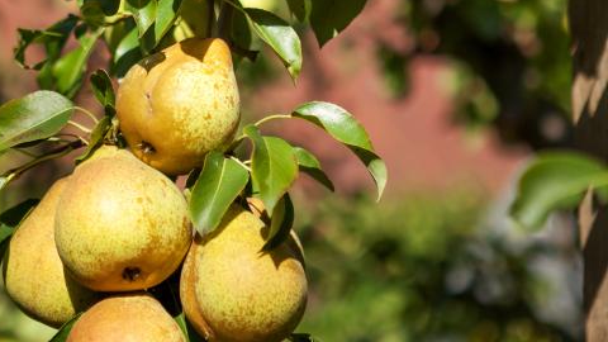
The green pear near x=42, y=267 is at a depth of 858 millimeters.
